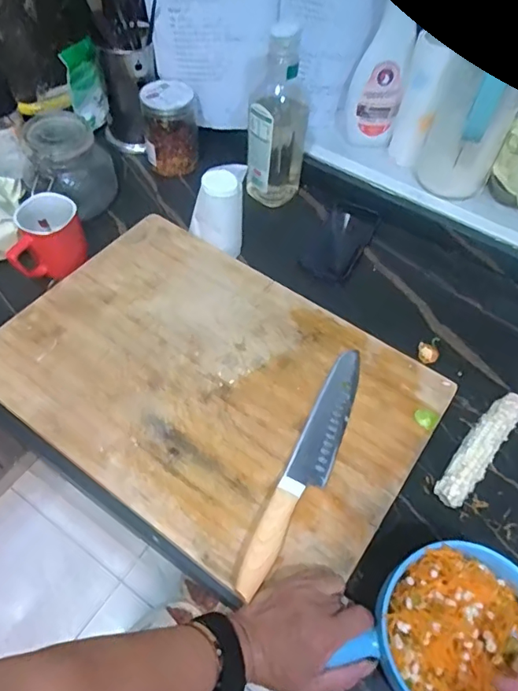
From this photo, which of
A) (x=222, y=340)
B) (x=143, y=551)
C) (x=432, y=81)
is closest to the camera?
(x=222, y=340)

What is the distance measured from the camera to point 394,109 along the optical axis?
76.9cm

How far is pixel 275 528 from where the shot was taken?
1.609ft

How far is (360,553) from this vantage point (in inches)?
19.82

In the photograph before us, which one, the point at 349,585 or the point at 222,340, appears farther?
the point at 222,340

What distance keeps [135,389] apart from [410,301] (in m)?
0.38

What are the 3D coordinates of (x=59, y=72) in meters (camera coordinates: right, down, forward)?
(-0.321, -0.440, 0.826)

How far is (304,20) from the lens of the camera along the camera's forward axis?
0.73m

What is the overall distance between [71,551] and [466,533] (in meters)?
1.01

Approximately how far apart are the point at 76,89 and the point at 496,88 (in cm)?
60.3

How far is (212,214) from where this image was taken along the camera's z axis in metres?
0.67

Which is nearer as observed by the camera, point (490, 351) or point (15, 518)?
point (490, 351)

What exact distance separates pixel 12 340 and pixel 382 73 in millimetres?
619

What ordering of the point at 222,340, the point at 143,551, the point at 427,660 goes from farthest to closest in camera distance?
1. the point at 143,551
2. the point at 222,340
3. the point at 427,660

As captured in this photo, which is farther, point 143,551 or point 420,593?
point 143,551

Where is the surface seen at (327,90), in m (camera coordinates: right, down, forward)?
(0.107, -0.401, 0.807)

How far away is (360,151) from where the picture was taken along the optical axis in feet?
2.65

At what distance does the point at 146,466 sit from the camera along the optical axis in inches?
21.28

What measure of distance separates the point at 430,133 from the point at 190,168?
1.215 feet

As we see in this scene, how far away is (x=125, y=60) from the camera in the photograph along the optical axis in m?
0.75

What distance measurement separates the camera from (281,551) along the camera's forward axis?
49.6 centimetres

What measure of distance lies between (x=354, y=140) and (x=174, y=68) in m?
0.29

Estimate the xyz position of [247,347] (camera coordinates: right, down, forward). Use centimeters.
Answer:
(-1.4, 0.2, 62.7)
